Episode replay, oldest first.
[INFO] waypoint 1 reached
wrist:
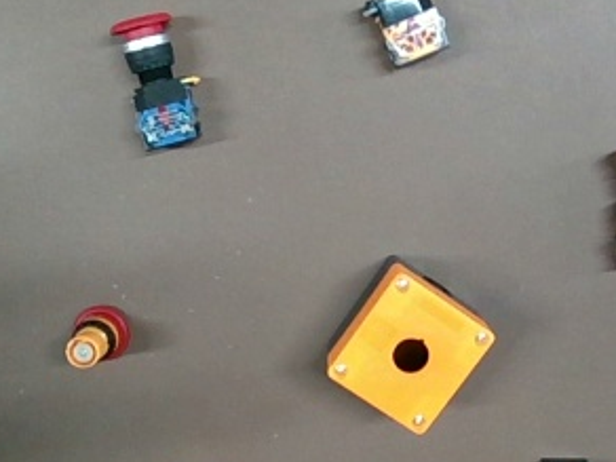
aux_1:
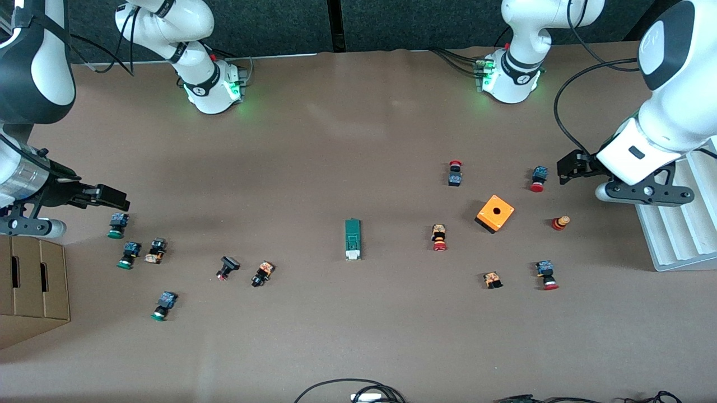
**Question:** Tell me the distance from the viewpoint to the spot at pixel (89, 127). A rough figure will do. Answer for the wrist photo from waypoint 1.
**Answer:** 53 cm

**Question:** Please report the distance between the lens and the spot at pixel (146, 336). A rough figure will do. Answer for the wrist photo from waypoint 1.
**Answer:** 55 cm

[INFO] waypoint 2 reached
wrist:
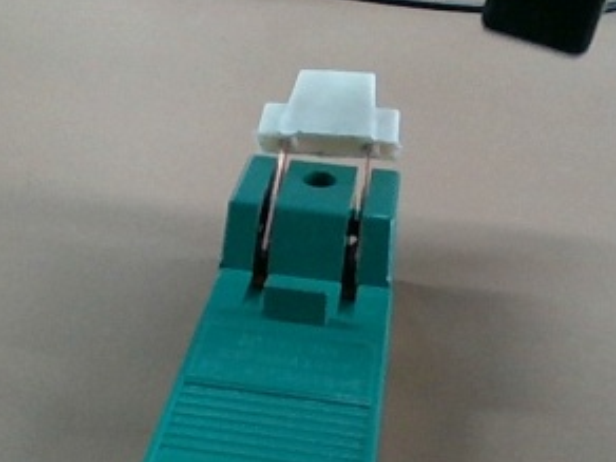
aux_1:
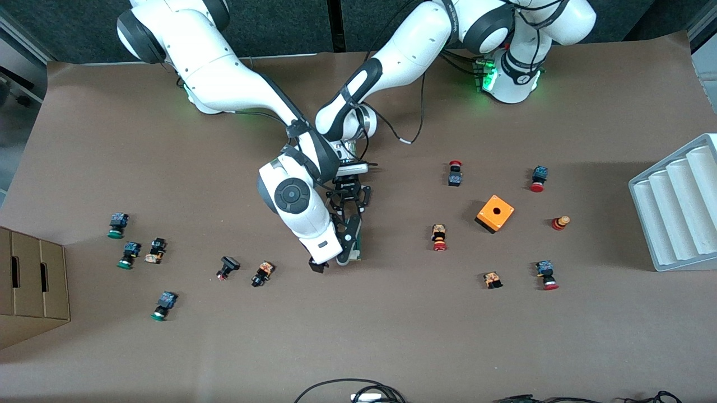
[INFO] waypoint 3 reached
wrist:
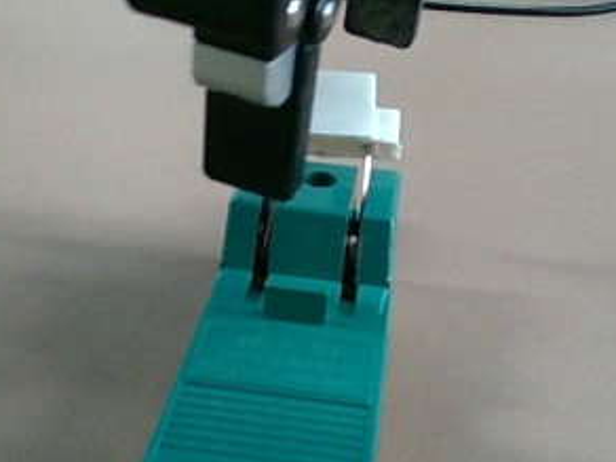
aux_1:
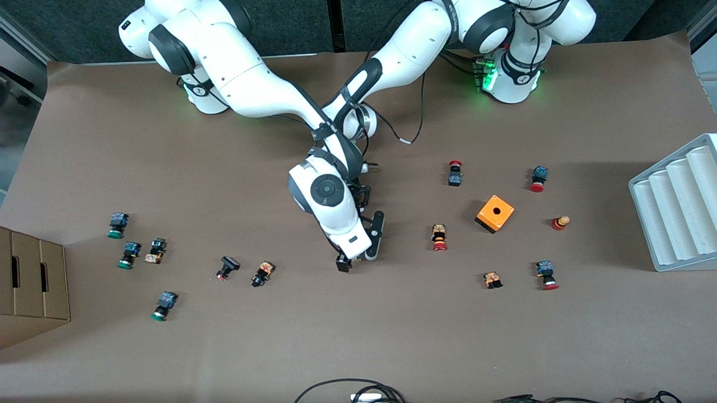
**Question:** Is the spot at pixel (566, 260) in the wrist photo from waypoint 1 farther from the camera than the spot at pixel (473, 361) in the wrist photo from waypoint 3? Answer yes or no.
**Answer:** Yes

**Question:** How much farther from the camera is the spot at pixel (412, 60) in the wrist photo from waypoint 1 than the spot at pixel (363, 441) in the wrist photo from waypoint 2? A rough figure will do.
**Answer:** 36 cm

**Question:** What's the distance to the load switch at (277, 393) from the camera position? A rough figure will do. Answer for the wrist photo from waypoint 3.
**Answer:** 16 cm

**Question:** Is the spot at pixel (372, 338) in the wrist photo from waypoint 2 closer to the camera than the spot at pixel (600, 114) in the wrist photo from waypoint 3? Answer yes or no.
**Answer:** Yes

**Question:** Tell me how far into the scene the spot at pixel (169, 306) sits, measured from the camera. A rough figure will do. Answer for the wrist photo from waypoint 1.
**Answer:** 55 cm

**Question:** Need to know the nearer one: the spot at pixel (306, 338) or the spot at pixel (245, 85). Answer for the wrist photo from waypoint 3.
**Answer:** The spot at pixel (245, 85)

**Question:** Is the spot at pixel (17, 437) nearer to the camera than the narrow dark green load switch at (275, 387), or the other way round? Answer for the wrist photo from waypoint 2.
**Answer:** The narrow dark green load switch at (275, 387)

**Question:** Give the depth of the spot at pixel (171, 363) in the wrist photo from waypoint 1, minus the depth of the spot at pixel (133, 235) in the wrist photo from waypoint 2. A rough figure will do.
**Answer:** 28 cm

